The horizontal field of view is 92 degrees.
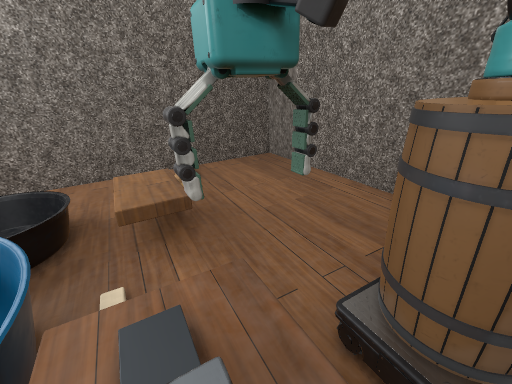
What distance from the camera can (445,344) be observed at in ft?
1.80

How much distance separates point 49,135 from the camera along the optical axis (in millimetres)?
2190

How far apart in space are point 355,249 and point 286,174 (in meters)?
1.30

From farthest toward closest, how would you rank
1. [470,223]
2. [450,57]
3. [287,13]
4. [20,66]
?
[20,66] → [450,57] → [470,223] → [287,13]

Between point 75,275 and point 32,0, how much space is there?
217.8cm

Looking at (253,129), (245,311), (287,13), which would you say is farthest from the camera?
(253,129)

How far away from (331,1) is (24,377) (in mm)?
923

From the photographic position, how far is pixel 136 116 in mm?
2472

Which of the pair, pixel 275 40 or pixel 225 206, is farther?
pixel 225 206

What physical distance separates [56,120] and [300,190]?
2228 mm

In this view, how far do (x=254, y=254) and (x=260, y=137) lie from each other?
2.22 meters

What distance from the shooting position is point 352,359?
29.84 inches

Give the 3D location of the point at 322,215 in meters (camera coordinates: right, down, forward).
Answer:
(0.440, 0.155, 1.632)

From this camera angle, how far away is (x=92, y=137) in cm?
234.9

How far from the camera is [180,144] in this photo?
0.20 m

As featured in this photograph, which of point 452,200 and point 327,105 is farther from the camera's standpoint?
point 327,105

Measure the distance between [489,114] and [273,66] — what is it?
40.2 centimetres

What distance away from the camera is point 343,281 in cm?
106.6

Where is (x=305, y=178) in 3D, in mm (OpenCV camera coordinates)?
(467, -127, 2329)

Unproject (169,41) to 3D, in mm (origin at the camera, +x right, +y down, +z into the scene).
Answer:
(-846, -1471, 2411)

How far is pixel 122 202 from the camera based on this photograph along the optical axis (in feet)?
3.96

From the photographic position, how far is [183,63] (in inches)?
99.59

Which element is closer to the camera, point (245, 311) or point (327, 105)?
point (245, 311)
